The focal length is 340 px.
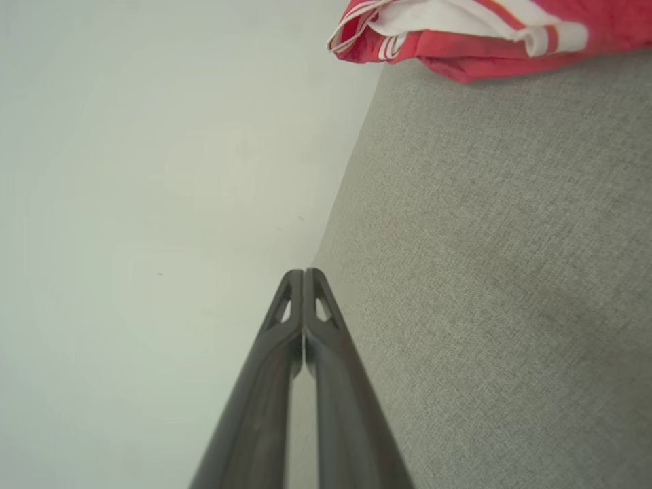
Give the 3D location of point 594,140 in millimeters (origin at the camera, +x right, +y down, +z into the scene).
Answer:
(124, -48, 158)

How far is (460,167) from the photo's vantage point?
0.235 m

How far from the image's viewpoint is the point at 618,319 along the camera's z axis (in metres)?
0.129

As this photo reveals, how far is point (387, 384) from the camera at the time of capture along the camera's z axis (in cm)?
24.9

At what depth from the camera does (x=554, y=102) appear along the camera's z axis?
0.184 metres

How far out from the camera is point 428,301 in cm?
23.3

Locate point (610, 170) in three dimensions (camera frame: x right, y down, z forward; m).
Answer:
(0.123, -0.032, 0.147)

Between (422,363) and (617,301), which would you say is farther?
(422,363)

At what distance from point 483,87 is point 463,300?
14.8cm

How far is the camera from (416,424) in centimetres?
21.2

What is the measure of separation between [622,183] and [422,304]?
0.130 meters

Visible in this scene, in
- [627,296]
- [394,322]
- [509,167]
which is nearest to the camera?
[627,296]

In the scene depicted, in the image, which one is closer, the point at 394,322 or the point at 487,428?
the point at 487,428

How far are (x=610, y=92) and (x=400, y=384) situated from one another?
8.00 inches

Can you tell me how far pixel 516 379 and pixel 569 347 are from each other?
0.030 meters

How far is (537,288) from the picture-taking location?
16.3cm

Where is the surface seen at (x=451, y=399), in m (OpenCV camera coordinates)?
(0.074, 0.091, 0.191)

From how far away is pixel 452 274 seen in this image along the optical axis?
21.9 cm

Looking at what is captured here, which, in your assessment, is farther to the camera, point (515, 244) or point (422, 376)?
point (422, 376)

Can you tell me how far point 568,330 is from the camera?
145 millimetres

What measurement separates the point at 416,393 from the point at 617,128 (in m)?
0.179

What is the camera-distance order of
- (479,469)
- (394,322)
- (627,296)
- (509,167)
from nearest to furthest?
(627,296)
(479,469)
(509,167)
(394,322)

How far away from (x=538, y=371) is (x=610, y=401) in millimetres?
30
